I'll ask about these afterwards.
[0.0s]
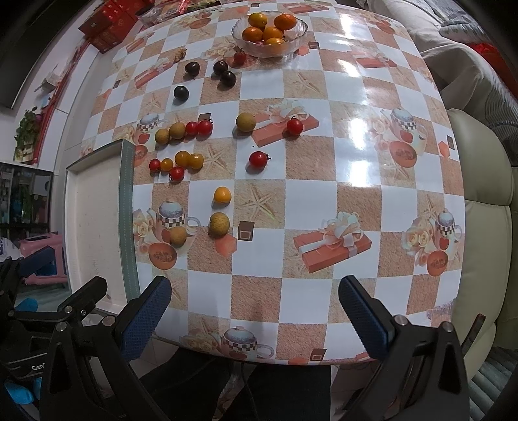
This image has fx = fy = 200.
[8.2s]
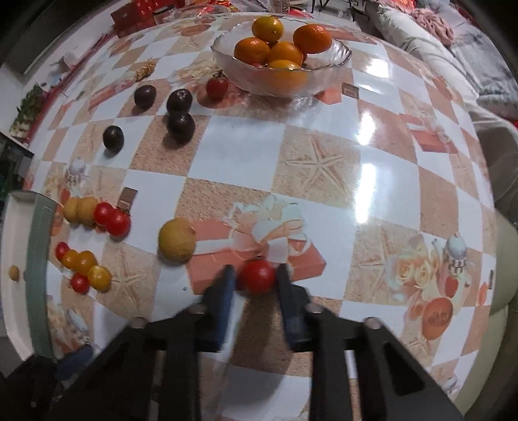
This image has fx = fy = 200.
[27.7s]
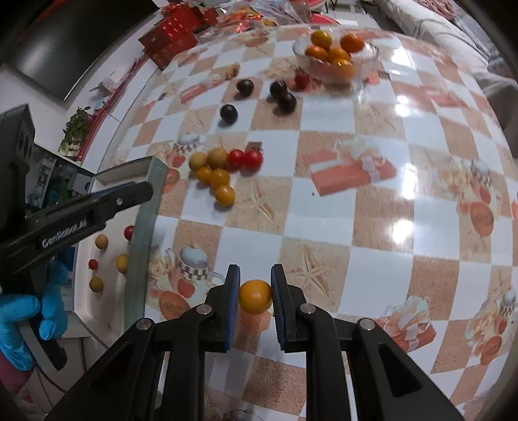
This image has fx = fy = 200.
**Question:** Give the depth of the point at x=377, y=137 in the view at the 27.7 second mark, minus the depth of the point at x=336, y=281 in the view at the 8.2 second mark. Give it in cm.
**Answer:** 6cm

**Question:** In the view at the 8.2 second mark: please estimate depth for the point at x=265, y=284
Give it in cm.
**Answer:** 11cm

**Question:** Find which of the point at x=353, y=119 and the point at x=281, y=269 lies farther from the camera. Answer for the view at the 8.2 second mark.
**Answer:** the point at x=353, y=119

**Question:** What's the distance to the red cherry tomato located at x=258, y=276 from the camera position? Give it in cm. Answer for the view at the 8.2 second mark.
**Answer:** 11cm

